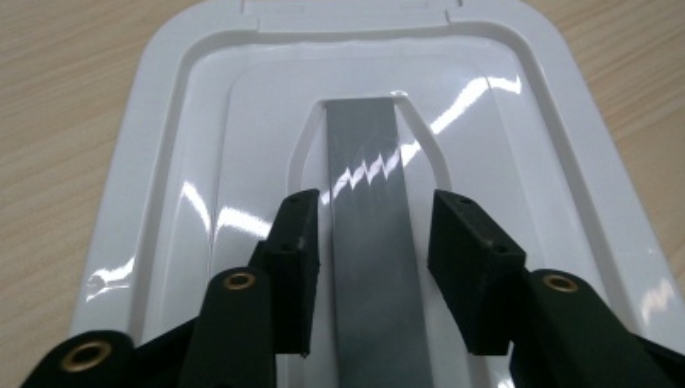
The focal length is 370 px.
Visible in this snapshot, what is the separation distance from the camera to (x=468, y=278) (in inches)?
3.03

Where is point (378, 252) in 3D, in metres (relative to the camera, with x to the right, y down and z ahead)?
(0.009, 0.015, 0.096)

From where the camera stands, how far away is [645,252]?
0.393 ft

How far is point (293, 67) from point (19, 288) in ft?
0.404

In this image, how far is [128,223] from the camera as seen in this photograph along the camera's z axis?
121 mm

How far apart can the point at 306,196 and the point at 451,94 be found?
85 millimetres

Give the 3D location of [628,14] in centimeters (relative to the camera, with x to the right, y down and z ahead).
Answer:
(13.3, -8.4, 17.1)

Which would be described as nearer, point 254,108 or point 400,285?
point 400,285

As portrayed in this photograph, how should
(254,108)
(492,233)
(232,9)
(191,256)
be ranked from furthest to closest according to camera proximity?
(232,9) > (254,108) > (191,256) > (492,233)

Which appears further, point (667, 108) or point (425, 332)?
point (667, 108)

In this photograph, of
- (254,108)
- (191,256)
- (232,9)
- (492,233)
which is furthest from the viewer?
(232,9)

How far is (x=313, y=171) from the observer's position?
0.117 meters

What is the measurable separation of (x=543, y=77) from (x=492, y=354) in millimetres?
121

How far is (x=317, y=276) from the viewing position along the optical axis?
8.9 cm

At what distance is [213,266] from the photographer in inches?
4.64

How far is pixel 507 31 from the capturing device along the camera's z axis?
0.527 feet

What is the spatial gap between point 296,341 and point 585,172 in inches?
4.57

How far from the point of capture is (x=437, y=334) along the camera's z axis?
0.295 ft

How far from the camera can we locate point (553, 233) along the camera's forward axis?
0.401ft

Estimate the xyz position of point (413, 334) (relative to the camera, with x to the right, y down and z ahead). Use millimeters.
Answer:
(17, 33, 87)

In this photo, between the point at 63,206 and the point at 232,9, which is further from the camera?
the point at 232,9

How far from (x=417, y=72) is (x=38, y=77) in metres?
0.159

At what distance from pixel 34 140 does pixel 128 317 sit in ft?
0.280
